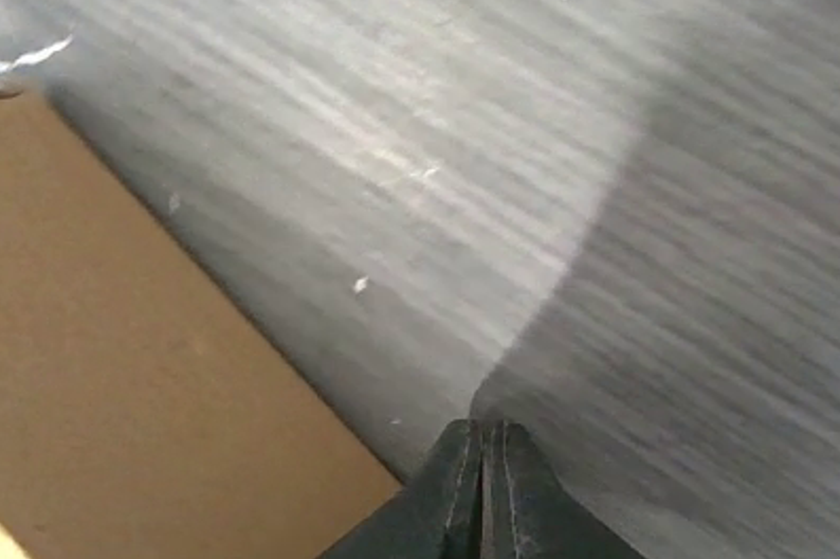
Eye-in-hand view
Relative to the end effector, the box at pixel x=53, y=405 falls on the left.
